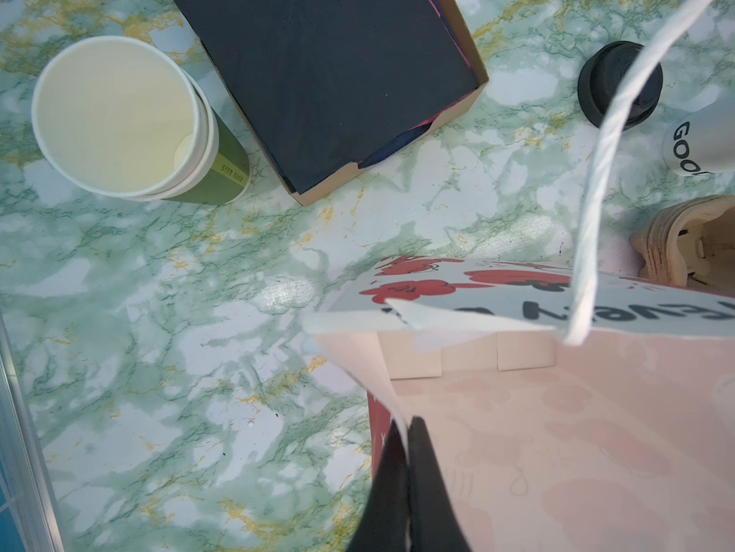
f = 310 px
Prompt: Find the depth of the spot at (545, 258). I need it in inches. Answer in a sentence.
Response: Seen from the camera, the spot at (545, 258) lies at a depth of 13.1 inches.

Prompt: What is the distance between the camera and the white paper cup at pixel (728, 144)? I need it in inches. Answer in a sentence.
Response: The range from the camera to the white paper cup at pixel (728, 144) is 10.2 inches.

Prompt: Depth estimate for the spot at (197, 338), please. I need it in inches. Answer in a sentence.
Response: The distance from the camera to the spot at (197, 338) is 13.0 inches.

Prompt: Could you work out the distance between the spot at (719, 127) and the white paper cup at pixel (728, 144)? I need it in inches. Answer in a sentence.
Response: Measured point to point, the spot at (719, 127) and the white paper cup at pixel (728, 144) are 0.7 inches apart.

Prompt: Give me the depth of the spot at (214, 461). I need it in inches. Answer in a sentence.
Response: The spot at (214, 461) is at a depth of 13.3 inches.

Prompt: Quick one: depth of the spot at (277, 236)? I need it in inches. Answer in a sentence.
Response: From the viewpoint of this photo, the spot at (277, 236) is 12.8 inches away.

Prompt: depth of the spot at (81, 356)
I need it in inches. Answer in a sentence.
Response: Measured from the camera, the spot at (81, 356) is 12.9 inches away.

